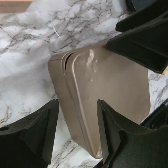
Camera distance of pixel <12, 107>? Answer in cm. Reply in plain English. -> Relative to the camera, pixel <12, 107> sits at a depth of 21 centimetres.
Camera distance of the gold tin located at <114, 87>? Answer in cm. Reply in plain English. -> Relative to the camera, the gold tin located at <114, 87> sits at a depth of 23 centimetres.
Camera distance of pixel <62, 88>? Answer in cm. Reply in plain English. -> Relative to the camera, pixel <62, 88> sits at a depth of 21 centimetres.
Camera distance of pixel <77, 137>? Answer in cm. Reply in plain English. -> Relative to the camera, pixel <77, 137> sits at a depth of 24 centimetres.
